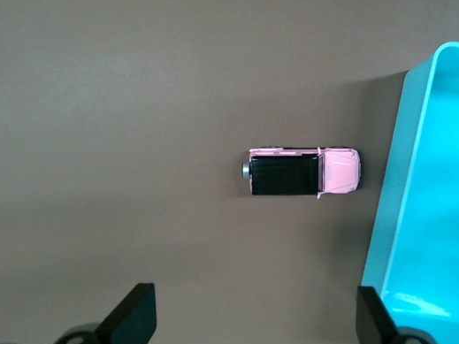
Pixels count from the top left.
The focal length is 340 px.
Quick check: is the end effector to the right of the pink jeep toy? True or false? False
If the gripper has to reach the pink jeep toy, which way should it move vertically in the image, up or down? up
